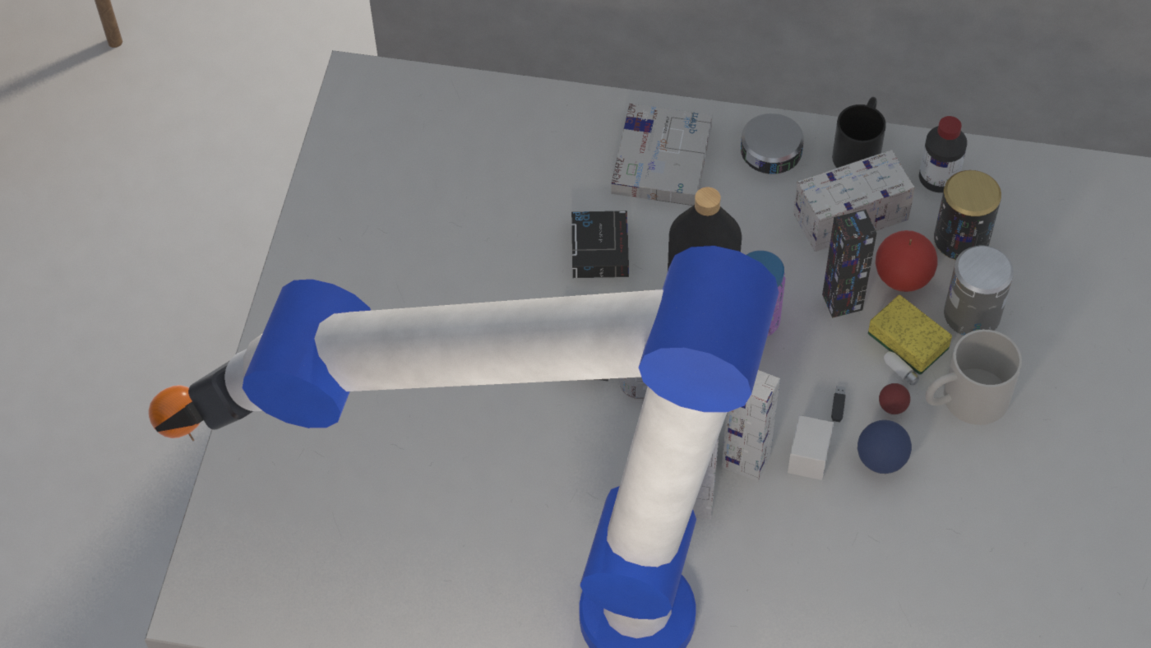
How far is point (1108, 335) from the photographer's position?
2684mm

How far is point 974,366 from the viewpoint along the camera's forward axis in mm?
2650

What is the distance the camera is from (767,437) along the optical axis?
250.9 cm

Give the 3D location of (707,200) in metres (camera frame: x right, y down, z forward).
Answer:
(0.155, -0.145, 2.427)

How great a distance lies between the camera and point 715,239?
8.056ft

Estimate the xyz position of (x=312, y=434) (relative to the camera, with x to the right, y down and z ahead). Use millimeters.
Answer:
(-333, 140, 2622)

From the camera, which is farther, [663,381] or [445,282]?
[445,282]

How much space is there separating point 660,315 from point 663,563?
47.3 cm

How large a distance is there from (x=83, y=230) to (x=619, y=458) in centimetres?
145.3

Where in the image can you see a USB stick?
(838, 404)

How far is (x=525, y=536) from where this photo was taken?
2.539 m

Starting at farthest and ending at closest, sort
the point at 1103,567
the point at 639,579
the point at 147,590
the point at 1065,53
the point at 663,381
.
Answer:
1. the point at 147,590
2. the point at 1065,53
3. the point at 1103,567
4. the point at 639,579
5. the point at 663,381

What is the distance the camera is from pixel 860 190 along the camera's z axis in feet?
8.941

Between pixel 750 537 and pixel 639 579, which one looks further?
pixel 750 537

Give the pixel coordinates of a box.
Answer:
(848, 263)

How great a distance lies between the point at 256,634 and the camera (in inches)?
97.37

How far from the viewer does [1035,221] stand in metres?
2.784

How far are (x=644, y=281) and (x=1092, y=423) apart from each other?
23.76 inches

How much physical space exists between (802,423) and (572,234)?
0.417 metres
